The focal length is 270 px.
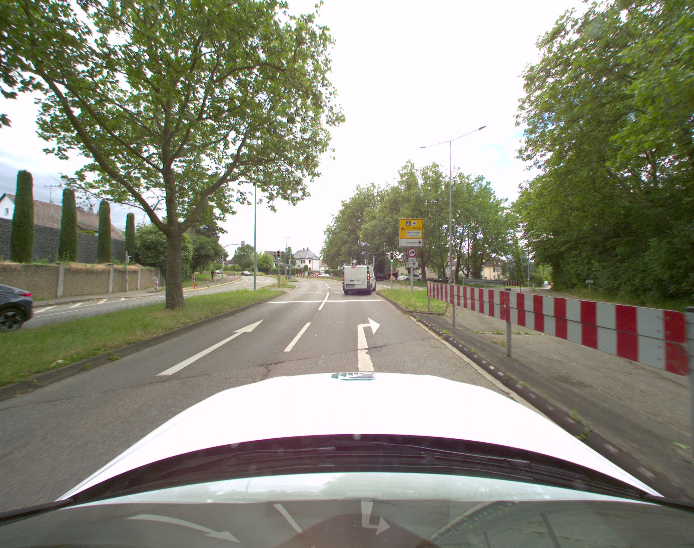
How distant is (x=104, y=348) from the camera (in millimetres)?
5269

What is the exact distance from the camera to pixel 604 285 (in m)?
17.1

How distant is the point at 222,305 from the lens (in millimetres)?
11538

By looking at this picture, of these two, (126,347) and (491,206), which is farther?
(491,206)

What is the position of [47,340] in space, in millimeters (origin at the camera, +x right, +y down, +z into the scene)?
(-6235, 1365, 5707)

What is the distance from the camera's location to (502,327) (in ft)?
24.3

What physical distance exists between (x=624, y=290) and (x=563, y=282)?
15292 millimetres

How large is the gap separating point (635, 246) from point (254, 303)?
19.5 meters

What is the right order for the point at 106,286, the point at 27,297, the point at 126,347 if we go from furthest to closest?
the point at 106,286, the point at 27,297, the point at 126,347

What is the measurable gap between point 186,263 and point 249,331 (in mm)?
31091

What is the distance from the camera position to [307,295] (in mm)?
18250

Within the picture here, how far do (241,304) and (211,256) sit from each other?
125ft

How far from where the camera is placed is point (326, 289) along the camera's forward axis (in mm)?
24293

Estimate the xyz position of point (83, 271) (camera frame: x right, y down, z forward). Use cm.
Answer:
(-1862, -17, 1927)

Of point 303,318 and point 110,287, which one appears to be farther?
point 110,287

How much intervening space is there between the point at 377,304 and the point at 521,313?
8.62 m

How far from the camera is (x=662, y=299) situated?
38.6 ft

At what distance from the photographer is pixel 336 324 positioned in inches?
317

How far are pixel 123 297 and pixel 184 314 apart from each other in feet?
53.7

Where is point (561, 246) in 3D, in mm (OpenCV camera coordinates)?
(20203, -2581, 25143)

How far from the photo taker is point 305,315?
9849 millimetres

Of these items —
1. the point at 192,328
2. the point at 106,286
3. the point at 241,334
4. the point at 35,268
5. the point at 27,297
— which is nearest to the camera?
the point at 241,334

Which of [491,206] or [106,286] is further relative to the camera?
[491,206]
